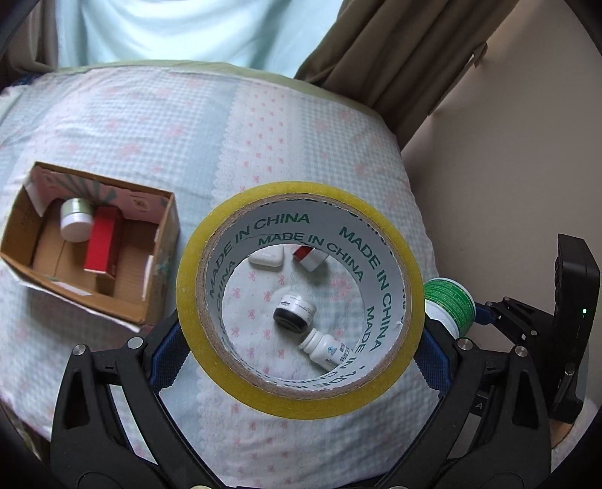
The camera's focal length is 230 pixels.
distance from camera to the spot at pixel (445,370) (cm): 6
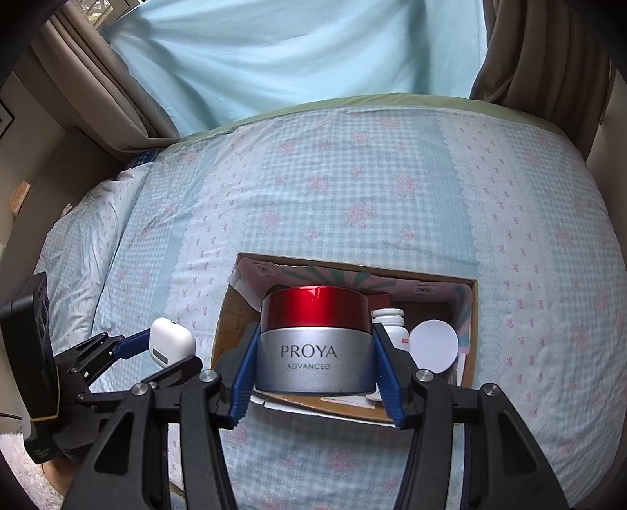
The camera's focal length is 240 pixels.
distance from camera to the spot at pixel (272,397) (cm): 25
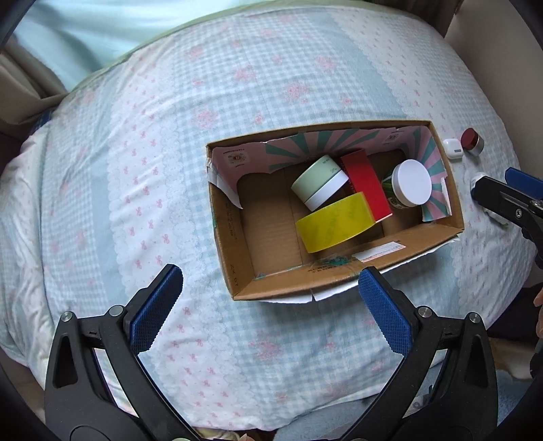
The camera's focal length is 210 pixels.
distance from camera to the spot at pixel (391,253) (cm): 22
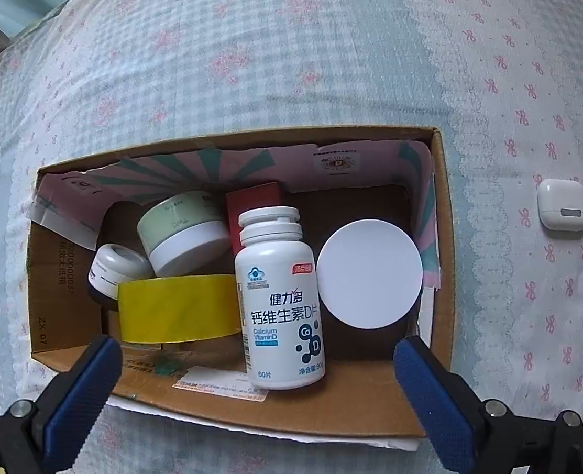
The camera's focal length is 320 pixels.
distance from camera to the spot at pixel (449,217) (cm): 15
